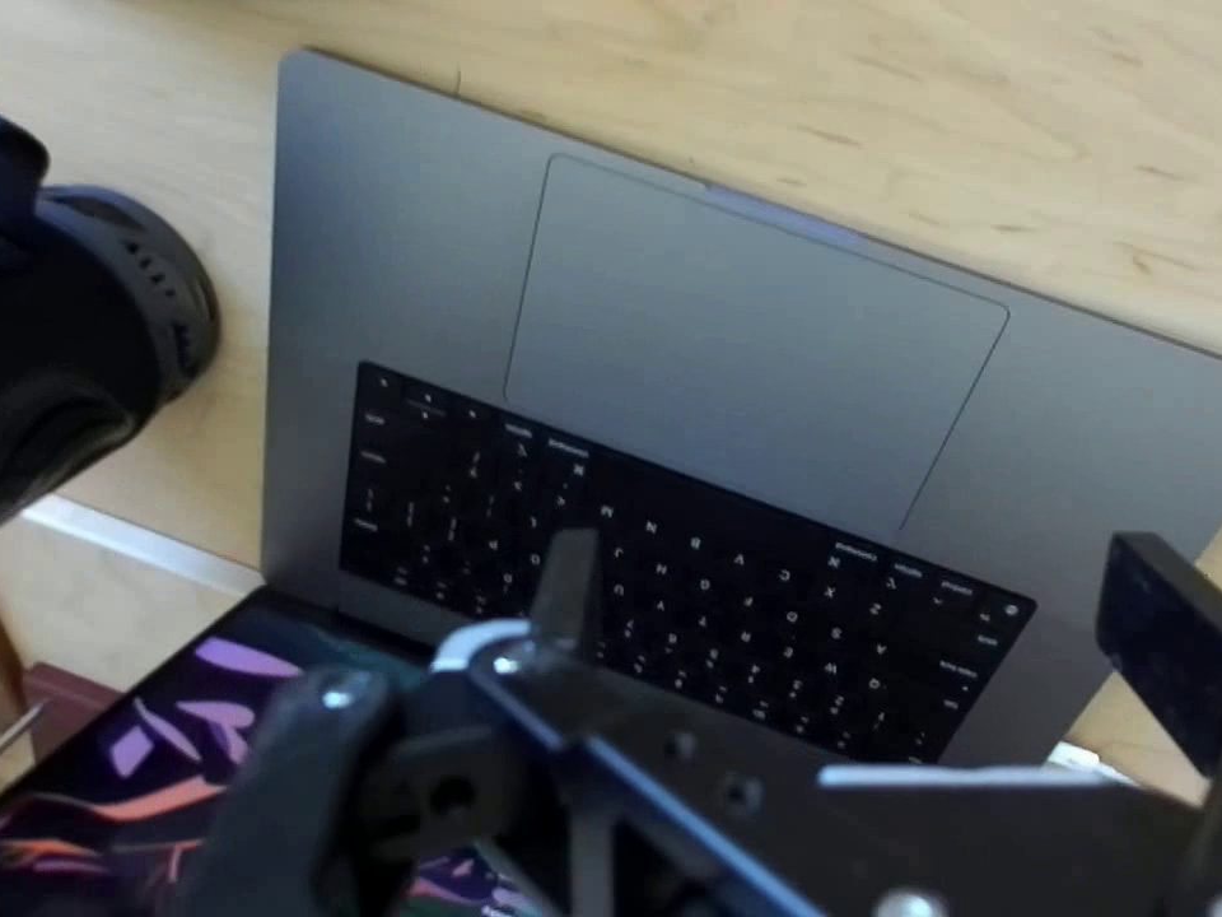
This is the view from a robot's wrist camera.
### What's nearer the camera in this picture, the trackpad at (746, 354) or the black laptop keyboard at (780, 619)?
trackpad

### Figure out the length of the trackpad at (746, 354). In inches, please. Number only.
6.3

